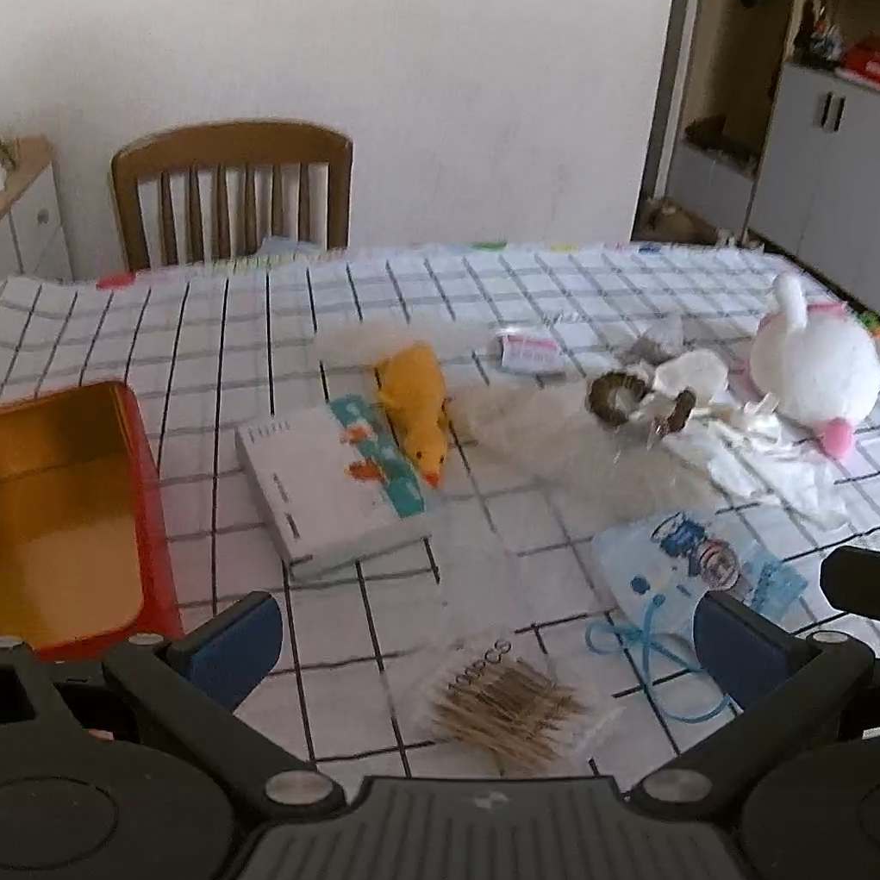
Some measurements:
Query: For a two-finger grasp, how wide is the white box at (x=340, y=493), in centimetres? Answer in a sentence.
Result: To grasp the white box at (x=340, y=493), the gripper must open about 8.2 centimeters.
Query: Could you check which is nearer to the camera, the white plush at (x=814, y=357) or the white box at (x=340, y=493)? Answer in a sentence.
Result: When the white plush at (x=814, y=357) and the white box at (x=340, y=493) are compared by distance to the camera, the closer is the white box.
